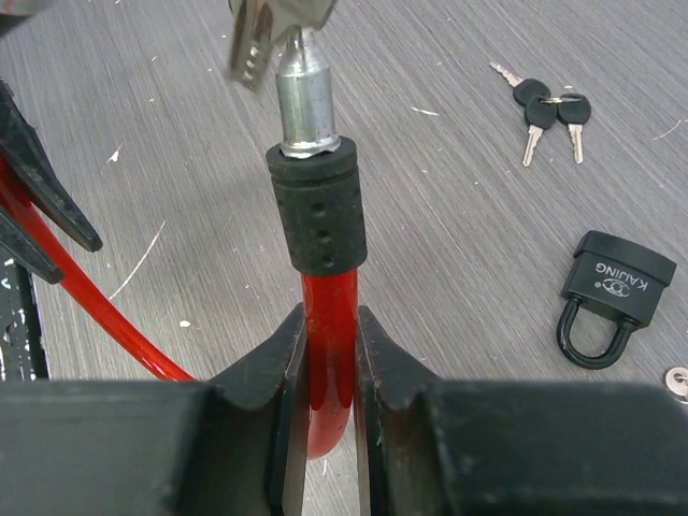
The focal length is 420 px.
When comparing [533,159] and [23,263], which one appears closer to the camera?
[23,263]

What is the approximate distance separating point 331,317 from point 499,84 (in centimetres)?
35.0

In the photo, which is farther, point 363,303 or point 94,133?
point 94,133

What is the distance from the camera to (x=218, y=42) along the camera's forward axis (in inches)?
17.19

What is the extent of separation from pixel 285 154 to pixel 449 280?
0.833ft

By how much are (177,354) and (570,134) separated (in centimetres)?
35.9

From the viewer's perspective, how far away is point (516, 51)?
1.248 feet

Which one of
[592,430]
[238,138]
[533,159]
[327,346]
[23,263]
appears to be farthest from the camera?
[238,138]

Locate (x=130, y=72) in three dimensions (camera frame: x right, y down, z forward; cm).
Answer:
(-21.8, -20.0, 43.9)

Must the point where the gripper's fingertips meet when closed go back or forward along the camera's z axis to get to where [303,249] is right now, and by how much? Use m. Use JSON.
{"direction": "back", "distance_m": 0.063}

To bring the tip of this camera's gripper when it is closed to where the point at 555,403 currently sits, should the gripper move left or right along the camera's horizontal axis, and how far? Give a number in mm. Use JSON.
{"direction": "right", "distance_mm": 19}

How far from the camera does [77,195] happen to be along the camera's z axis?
1.285ft

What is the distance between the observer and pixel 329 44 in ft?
1.360

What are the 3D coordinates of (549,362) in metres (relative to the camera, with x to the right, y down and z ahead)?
(0.144, 0.068, 0.285)

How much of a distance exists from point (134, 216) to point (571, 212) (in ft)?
1.191

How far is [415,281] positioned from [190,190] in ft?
0.698

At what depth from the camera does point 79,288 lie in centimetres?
18.0

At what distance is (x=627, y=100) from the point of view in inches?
13.67

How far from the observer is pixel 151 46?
0.449 metres

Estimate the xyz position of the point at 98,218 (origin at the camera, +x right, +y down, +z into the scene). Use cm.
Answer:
(-21.7, -4.0, 37.9)

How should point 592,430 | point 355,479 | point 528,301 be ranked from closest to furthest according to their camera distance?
point 592,430, point 355,479, point 528,301

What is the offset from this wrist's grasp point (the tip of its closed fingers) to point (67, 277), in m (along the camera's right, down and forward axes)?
(-0.111, -0.012, 0.026)

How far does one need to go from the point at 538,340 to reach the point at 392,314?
102 mm

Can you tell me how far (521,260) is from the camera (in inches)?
12.28

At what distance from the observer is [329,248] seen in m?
0.086

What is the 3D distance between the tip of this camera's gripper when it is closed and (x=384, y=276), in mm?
177

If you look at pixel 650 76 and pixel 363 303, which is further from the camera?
pixel 650 76
